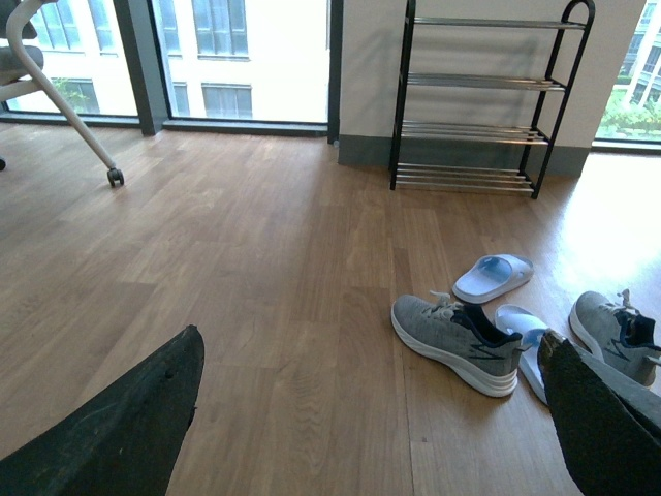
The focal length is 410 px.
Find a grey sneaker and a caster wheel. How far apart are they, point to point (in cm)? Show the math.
Grey sneaker: pixel (448, 333), depth: about 72.0 cm
Caster wheel: pixel (116, 175), depth: about 137.6 cm
Gap across the image: about 101.0 cm
Depth gap = 137.6 - 72.0 = 65.6 cm
Straight-line distance = sqrt(gap across the image^2 + depth gap^2) = sqrt(101.0^2 + 65.6^2) = 120.4 cm
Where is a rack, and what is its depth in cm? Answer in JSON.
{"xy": [405, 173], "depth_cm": 151.3}
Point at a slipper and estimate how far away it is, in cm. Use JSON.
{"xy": [497, 274], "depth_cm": 91.0}
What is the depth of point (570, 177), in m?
1.495
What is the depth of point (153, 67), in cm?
176.4
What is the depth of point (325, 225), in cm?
116.7
